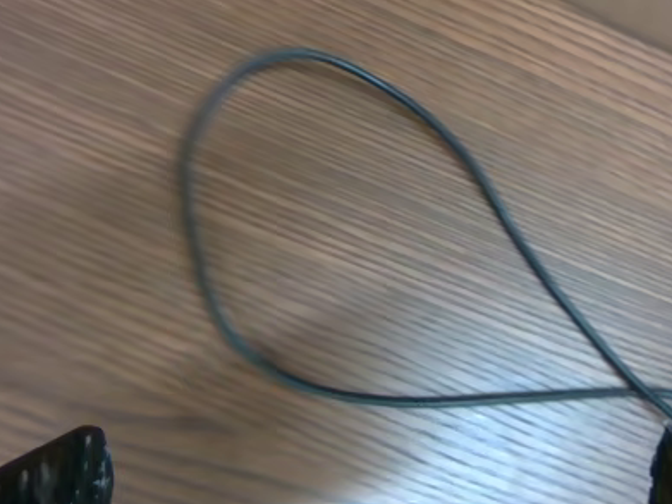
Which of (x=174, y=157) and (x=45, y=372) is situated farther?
(x=174, y=157)

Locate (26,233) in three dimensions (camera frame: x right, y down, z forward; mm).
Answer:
(-129, -8, 246)

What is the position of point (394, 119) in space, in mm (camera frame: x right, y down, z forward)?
(28, -63, 266)

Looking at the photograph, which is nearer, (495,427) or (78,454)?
(78,454)

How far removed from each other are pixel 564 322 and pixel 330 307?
0.11 meters

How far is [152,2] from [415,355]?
20.4 centimetres

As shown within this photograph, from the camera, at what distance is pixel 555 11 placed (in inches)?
11.14

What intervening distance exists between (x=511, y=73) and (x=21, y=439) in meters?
0.27

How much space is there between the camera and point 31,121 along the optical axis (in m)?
0.26

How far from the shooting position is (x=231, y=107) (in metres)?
0.26

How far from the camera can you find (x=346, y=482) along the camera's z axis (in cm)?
23.0

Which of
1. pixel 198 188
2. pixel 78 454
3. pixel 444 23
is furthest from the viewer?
pixel 444 23

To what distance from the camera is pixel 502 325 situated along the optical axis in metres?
0.25

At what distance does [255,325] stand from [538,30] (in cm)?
20.5

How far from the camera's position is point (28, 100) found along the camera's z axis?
259 mm

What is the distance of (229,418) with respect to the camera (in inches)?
9.20

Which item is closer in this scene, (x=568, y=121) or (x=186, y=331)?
(x=186, y=331)

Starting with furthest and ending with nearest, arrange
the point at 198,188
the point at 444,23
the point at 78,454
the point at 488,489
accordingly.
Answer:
the point at 444,23, the point at 198,188, the point at 488,489, the point at 78,454

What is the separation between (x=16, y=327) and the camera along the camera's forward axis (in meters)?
0.24

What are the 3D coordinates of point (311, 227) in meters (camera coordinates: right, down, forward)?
(-0.010, -0.011, 0.253)

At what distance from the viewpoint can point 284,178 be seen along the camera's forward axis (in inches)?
10.11

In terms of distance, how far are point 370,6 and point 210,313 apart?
168 mm

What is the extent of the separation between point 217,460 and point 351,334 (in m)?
0.07
